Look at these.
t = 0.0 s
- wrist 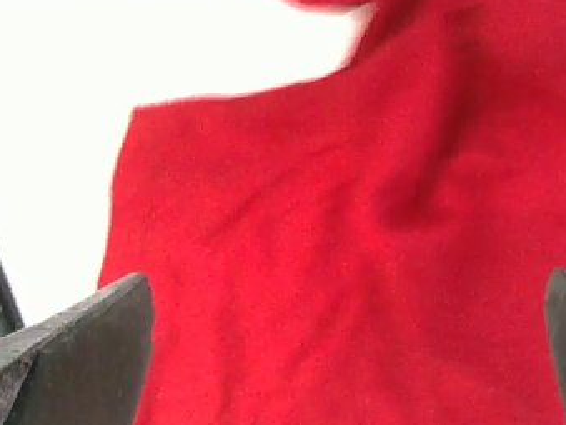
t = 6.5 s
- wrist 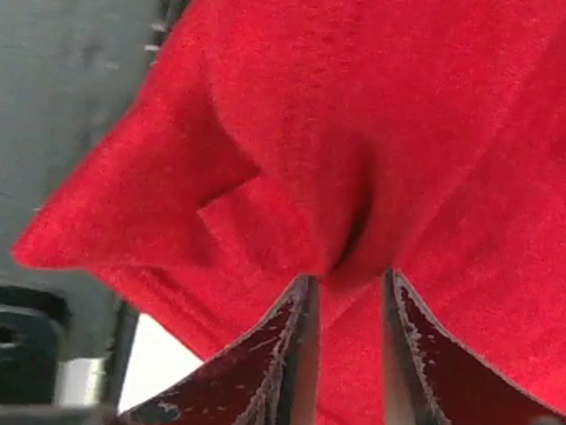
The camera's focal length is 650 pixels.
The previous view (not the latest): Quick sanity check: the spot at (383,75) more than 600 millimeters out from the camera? no
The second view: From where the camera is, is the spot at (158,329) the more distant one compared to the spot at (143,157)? yes
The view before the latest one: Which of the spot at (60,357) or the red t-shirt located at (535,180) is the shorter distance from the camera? The closer one is the spot at (60,357).
